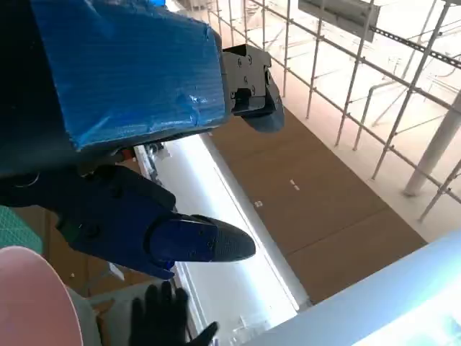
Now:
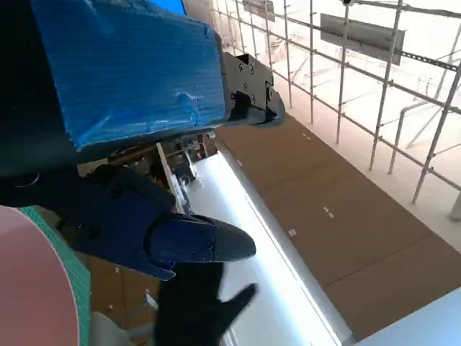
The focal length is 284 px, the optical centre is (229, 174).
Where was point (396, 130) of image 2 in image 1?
[363, 108]
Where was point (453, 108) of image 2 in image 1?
[417, 89]
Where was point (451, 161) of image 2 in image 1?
[410, 141]
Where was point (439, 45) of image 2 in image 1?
[411, 23]
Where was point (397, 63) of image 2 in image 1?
[370, 40]
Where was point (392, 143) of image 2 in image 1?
[359, 120]
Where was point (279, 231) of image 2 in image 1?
[246, 202]
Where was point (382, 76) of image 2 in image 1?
[355, 53]
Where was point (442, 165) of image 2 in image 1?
[402, 143]
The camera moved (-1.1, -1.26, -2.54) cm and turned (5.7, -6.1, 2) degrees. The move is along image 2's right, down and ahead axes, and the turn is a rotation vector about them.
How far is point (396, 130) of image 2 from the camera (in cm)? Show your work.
Same point in image 1: (363, 108)
Lens distortion: small
With the camera's turn undone = (363, 108) rotated by (-5.7, 6.1, -2) degrees = (397, 129)
Disparity in x = 397 - 396 = 1 px, too small to triangulate
Depth by eye: about 257.1 cm
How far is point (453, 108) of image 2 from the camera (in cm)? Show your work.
Same point in image 1: (417, 89)
Lens distortion: small
With the camera's turn undone = (417, 89) rotated by (-5.7, 6.1, -2) degrees = (455, 106)
Disparity in x = 455 - 453 = 2 px, too small to triangulate
Depth by eye: about 205.3 cm
